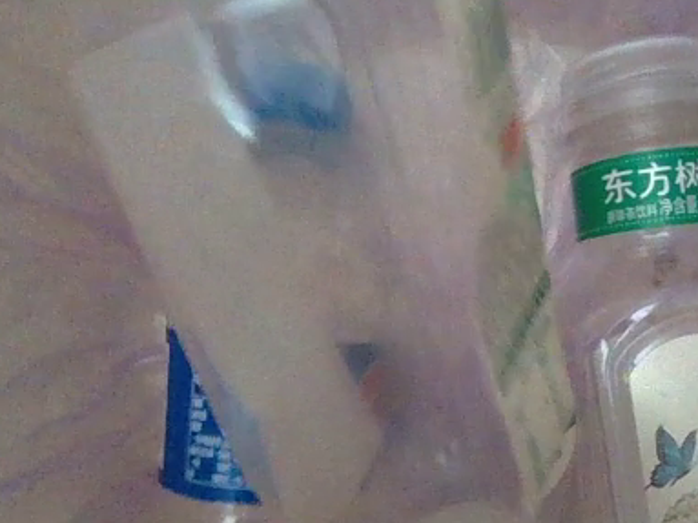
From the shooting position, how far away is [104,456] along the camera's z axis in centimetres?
25.3

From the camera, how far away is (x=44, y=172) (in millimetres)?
262

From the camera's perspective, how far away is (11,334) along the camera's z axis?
0.860ft

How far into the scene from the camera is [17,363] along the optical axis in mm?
261

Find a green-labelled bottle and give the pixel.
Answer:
(678,418)

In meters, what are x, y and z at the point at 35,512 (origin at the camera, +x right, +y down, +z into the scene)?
(-0.110, 0.089, 0.257)

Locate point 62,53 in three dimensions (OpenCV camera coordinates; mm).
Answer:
(-96, -70, 262)

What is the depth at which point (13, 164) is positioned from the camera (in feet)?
0.869

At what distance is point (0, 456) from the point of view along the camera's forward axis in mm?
261

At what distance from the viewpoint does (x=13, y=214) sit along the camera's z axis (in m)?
0.264

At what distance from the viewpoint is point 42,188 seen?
0.262m
